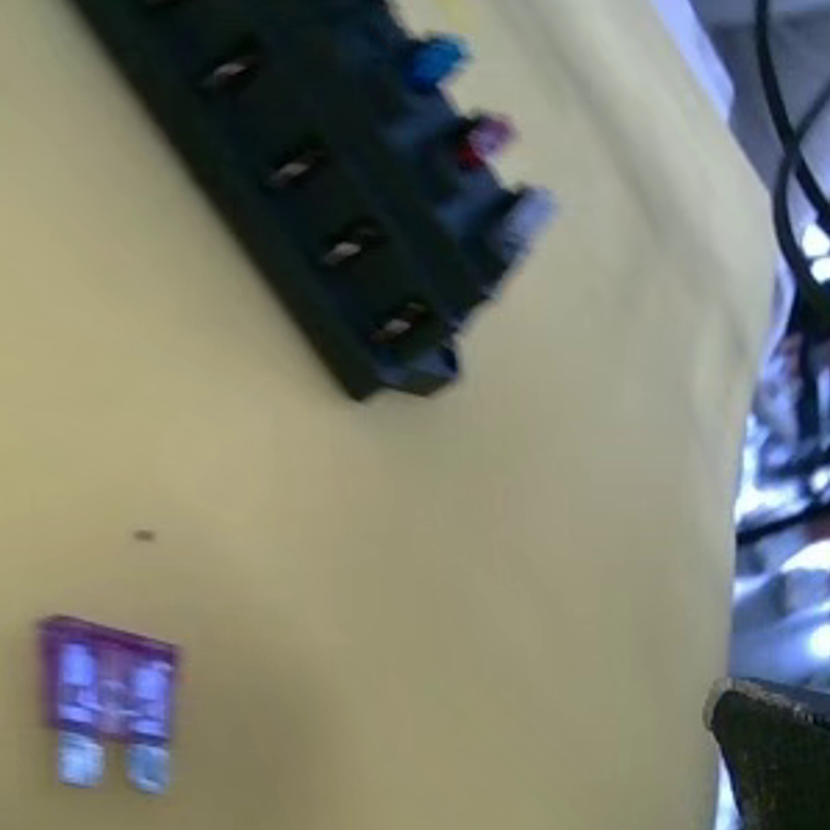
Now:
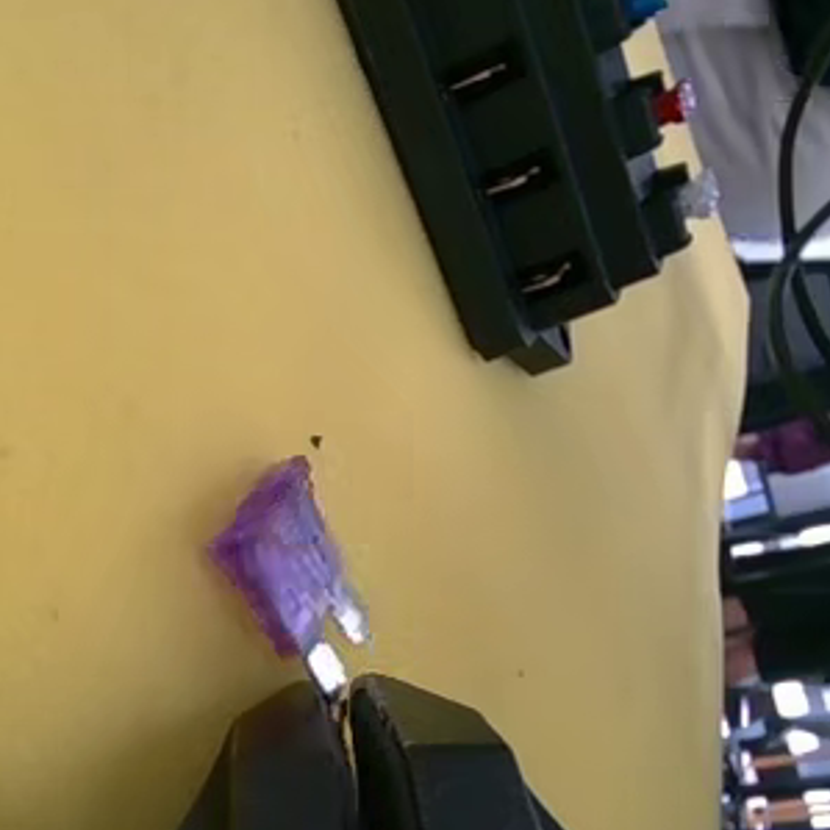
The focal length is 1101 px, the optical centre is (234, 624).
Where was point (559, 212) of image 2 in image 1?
[394, 263]
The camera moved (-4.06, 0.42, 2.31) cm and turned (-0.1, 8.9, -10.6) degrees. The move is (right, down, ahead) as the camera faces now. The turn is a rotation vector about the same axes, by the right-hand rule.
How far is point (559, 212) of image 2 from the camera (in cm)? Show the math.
Match in image 1: (394, 263)
Lens distortion: small
With the camera's turn undone = (394, 263) rotated by (0.1, -8.9, 10.6) degrees = (286, 286)
Parallax in x = 286 - 559 = -273 px
Pixels from centre = 286 - 234 = 52 px
Depth = (focal length * move right - pixels from centre * move ahead) / parallax = (1101 * (-4.06) - 52 * 2.31) / (-273) = (-4470.06 - 120.12) / (-273) = -4590.18 / (-273) = 16.8 cm
